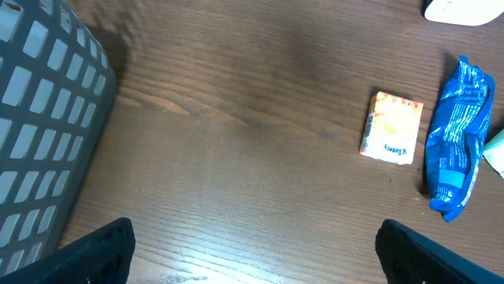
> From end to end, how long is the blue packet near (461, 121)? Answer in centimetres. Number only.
17
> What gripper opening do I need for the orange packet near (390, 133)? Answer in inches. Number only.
2
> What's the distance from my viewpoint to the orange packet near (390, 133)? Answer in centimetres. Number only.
29
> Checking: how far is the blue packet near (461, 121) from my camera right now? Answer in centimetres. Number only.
30
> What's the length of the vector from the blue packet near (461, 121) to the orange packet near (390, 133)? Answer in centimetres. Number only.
9
